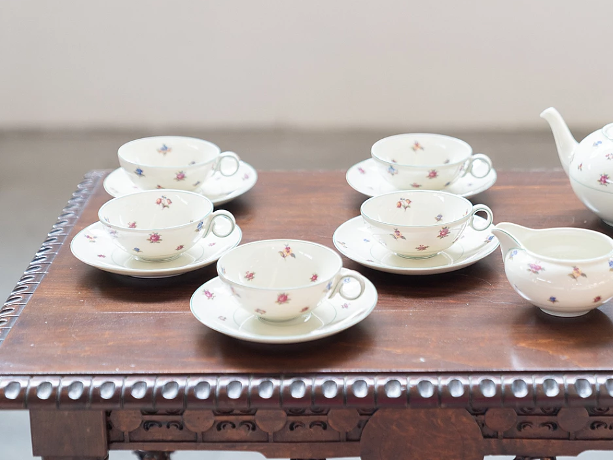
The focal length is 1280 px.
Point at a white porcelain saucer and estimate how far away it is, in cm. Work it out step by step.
Location: (288, 332)
Endpoints: (194, 315), (373, 308)
Size in pixels = sqrt((373 - 194)^2 + (315 - 308)^2) = 179 px
True size: about 14.4 cm
Distance = focal length * true size / size in pixels = 1280 * 14.4 / 179 = 103.0 cm
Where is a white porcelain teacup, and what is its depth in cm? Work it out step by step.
Location: (284, 277)
Endpoints: (218, 275), (362, 281)
Size in pixels = sqrt((362 - 218)^2 + (281 - 275)^2) = 144 px
True size: about 11.9 cm
Distance = focal length * true size / size in pixels = 1280 * 11.9 / 144 = 105.8 cm
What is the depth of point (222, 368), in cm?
98.2
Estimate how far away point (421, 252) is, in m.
1.129
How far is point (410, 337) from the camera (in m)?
1.030
